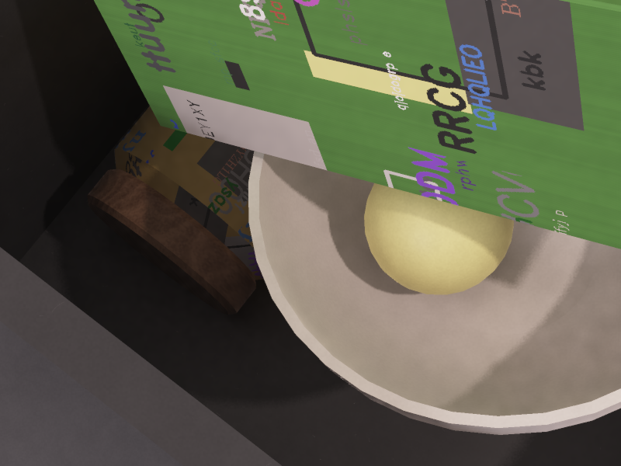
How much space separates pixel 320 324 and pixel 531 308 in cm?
6.5

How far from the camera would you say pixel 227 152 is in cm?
42.5

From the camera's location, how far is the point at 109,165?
1.639 ft

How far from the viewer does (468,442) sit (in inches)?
18.43

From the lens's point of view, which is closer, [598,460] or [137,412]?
[137,412]

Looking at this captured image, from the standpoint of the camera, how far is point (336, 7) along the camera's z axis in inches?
11.38

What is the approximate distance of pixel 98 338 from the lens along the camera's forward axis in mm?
313

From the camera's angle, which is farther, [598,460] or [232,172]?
[598,460]

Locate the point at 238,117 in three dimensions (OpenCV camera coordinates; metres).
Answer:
(-0.019, -0.031, 0.351)

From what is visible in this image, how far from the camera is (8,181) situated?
0.439 meters

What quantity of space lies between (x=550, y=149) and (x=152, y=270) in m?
0.224

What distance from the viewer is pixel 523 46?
27.1cm

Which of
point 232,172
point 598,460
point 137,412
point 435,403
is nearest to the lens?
point 137,412

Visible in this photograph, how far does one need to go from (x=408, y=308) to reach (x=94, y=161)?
0.156 meters

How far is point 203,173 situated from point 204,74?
0.284 ft

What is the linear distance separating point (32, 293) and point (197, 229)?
4.44 inches

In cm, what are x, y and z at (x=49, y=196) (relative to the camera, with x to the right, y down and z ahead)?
(-9.4, -1.3, 47.7)

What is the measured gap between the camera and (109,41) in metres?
0.438

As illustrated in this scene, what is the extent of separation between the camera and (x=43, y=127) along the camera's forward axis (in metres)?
0.436

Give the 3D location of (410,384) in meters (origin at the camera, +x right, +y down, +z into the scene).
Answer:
(0.028, 0.042, 0.367)

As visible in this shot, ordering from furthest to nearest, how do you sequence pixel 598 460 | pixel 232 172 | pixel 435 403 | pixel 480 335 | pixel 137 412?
pixel 598 460 → pixel 232 172 → pixel 480 335 → pixel 435 403 → pixel 137 412

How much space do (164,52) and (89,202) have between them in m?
0.116

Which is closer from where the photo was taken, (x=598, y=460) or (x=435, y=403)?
(x=435, y=403)
